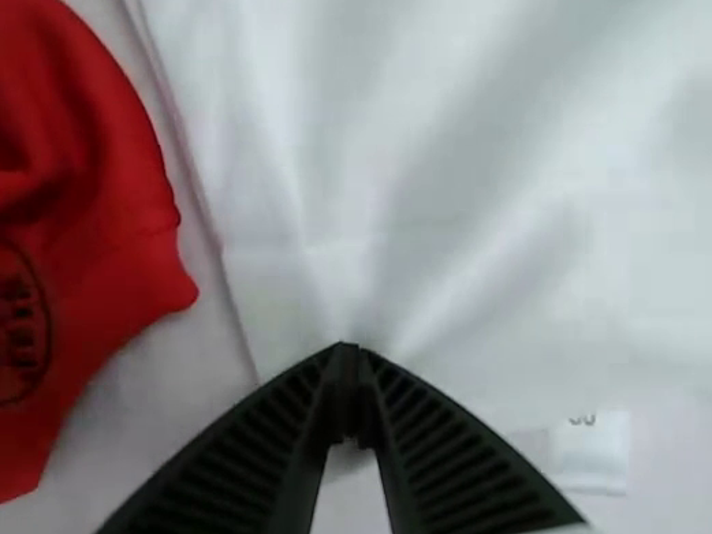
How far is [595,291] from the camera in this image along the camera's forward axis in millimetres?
119

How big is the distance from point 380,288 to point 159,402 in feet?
0.178

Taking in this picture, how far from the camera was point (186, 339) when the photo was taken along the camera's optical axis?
0.430 feet

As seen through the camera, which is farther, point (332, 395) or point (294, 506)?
point (332, 395)

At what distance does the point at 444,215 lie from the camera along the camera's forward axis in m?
0.119

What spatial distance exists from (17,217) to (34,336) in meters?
0.022

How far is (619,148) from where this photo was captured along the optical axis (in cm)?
11.2

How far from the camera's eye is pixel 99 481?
141 millimetres

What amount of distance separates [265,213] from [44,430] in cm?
6.4

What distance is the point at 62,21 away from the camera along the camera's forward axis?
10.6cm

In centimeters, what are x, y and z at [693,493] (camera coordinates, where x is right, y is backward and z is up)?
(7.1, -12.7, -4.8)

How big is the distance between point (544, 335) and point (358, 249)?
41mm

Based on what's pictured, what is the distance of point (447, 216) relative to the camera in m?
0.119

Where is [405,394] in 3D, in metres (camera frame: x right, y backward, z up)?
(0.009, -0.109, -0.023)

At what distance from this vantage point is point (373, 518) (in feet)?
0.447

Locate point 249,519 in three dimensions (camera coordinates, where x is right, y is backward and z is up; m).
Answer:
(-0.014, -0.084, -0.034)

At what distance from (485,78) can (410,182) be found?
2.3 centimetres

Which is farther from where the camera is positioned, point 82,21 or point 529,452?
point 529,452

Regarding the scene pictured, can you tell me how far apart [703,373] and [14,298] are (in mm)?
132

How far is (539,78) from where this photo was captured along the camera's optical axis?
111mm
